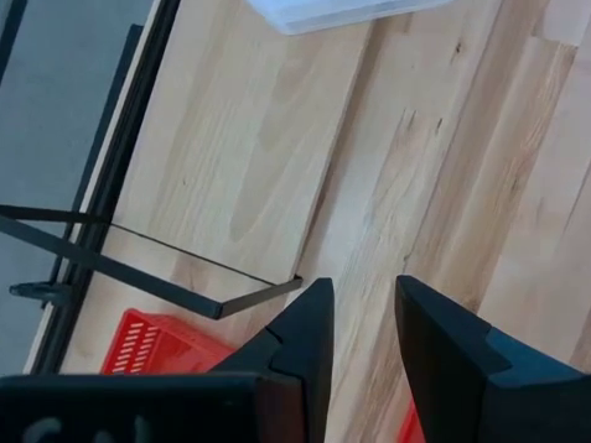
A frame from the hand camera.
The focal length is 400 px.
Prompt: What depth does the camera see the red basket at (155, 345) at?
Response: Depth: 43.6 cm.

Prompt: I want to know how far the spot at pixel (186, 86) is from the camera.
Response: I'd estimate 40.5 cm.

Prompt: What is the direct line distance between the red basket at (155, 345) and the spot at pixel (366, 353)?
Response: Around 22.3 cm, point to point.

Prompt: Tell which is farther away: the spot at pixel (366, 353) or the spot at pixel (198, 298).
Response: The spot at pixel (366, 353).

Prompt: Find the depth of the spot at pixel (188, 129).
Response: I'd say 40.1 cm.

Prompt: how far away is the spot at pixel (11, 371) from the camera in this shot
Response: Looks like 161.3 cm.

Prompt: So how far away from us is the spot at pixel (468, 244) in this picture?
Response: Estimated at 36.6 cm.

